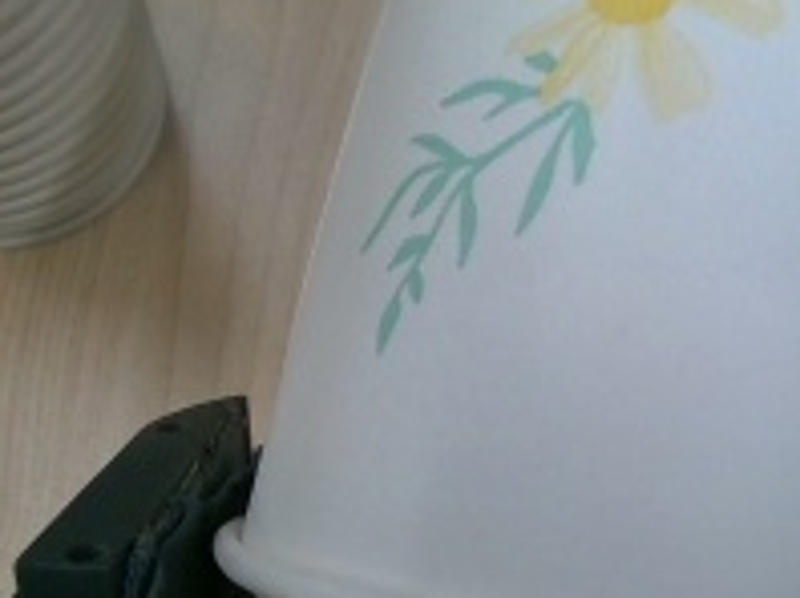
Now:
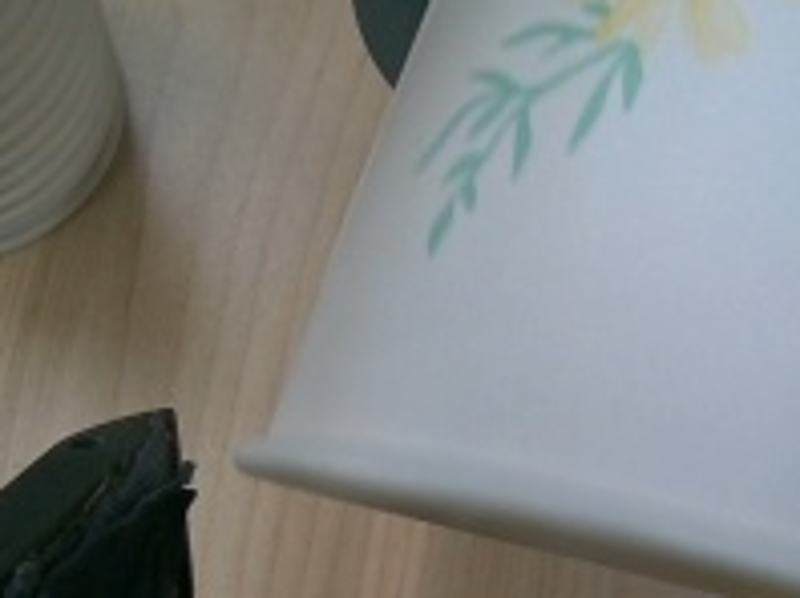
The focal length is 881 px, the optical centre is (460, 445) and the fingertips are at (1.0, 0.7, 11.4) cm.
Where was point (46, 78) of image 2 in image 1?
[99, 69]
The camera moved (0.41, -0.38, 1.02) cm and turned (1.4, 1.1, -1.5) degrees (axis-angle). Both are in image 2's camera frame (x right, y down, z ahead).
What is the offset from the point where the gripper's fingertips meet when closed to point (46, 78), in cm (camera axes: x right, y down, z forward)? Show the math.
Match in image 1: (99, 69)
Lens distortion: small
Without the rotation = (99, 69) rotated by (-1.4, -1.1, 1.5) degrees = (93, 82)
Shift in x = 93 − 46 = 47 px
Pixels from centre = 93 − 460 = -367 px
Depth = (focal length × move right − pixels from centre × move ahead) / shift = (881 × 0.41 − (-367) × 1.02) / 47 = (361.21 − (-374.34)) / 47 = 735.55 / 47 = 15.6 cm
Right of the camera = (x − centre x) × depth / focal length = (46 − 460) × 15.6 / 881 = -7.3 cm
Down from the camera = (y − centre y) × depth / focal length = (78 − 445) × 15.6 / 881 = -6.5 cm
From the fingertips = (right, down, depth) − fingertips = (-7.3, -6.5, 15.6) − (1.0, 0.7, 11.4) = (-8.3, -7.2, 4.2) cm
Between the fingers? no
